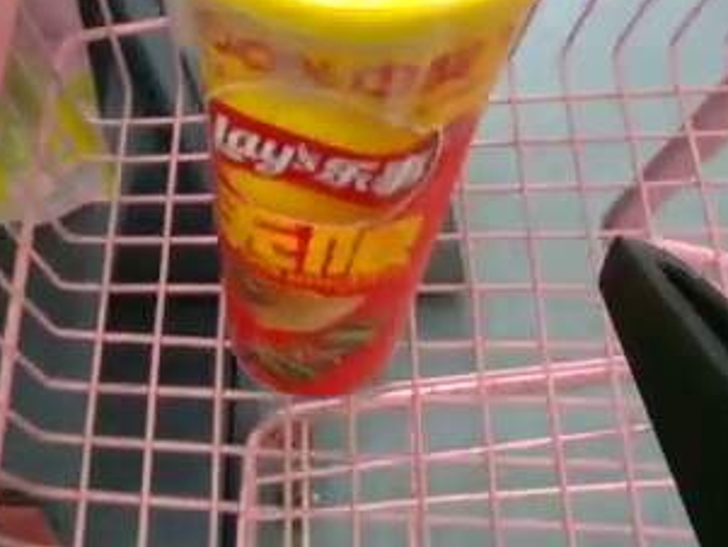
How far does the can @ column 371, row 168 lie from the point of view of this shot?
15.9 centimetres
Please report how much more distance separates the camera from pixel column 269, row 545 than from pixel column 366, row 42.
67.1 centimetres
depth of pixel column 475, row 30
13.1 centimetres
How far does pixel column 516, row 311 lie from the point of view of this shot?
100.0 centimetres
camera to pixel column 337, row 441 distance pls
88.2 centimetres
